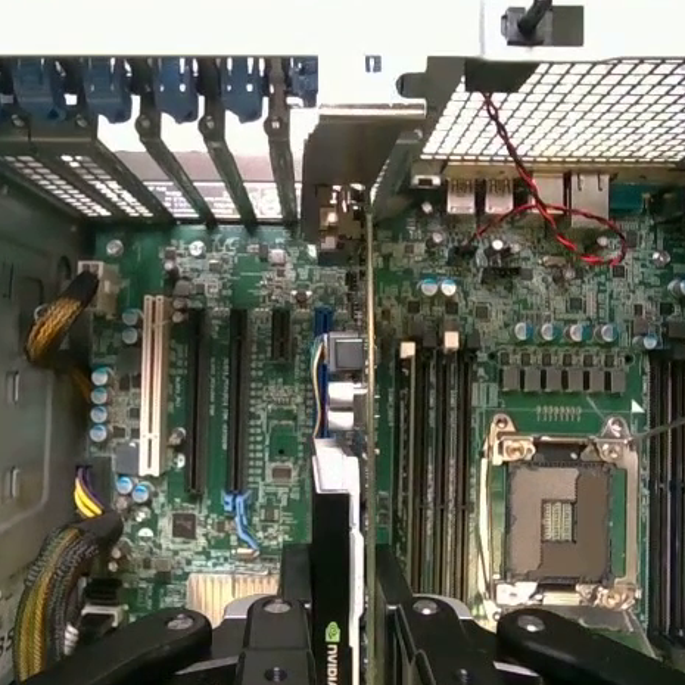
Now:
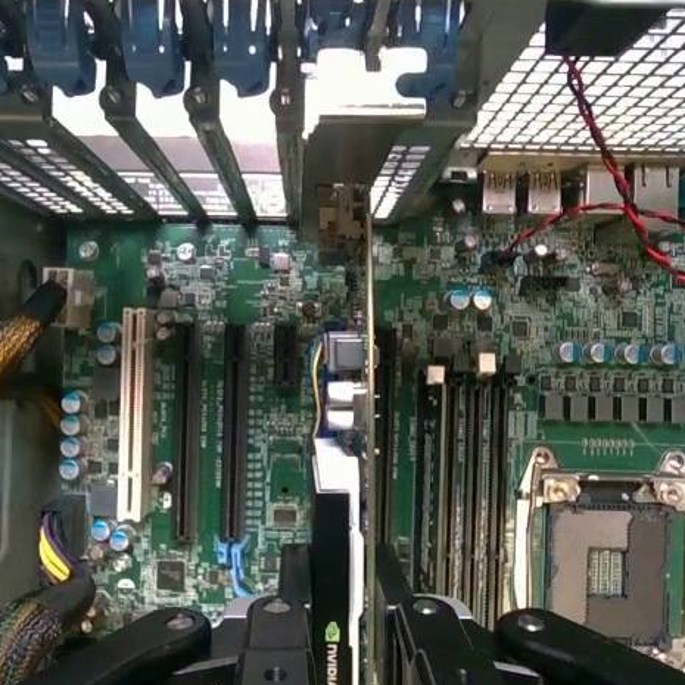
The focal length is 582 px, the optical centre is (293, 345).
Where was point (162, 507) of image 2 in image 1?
[177, 466]
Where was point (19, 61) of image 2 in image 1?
[74, 97]
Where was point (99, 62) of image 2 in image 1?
[134, 97]
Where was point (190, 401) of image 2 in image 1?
[201, 375]
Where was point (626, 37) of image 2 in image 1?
[519, 81]
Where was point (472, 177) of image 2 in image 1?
[436, 183]
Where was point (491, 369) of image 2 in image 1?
[454, 344]
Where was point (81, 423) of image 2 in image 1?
[108, 394]
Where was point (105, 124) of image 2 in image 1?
[138, 143]
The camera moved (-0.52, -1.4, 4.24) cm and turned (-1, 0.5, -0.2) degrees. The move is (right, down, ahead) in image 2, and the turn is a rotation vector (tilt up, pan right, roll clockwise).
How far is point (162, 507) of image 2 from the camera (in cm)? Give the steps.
In image 1: (177, 466)
Lens distortion: small
Without the rotation = (177, 466) rotated by (1, -0.5, 0.2) degrees = (172, 455)
Parallax in y = 455 - 507 = -52 px
Pixels from centre = 455 - 345 = 110 px
Depth = (focal length * move down - pixels from centre * move ahead) / parallax = (582 * (-1.4) - 110 * 4.24) / (-52) = (-814.8 - 466.4) / (-52) = -1281.2 / (-52) = 24.6 cm
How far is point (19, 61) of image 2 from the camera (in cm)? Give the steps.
In image 1: (74, 97)
Lens distortion: small
Without the rotation = (74, 97) rotated by (1, -0.5, 0.2) degrees = (67, 83)
Parallax in x = 67 - 19 = 48 px
Pixels from centre = 67 - 293 = -226 px
Depth = (focal length * move right - pixels from centre * move ahead) / parallax = (582 * (-0.52) - (-226) * 4.24) / 48 = (-302.64 - (-958.24)) / 48 = 655.6 / 48 = 13.7 cm
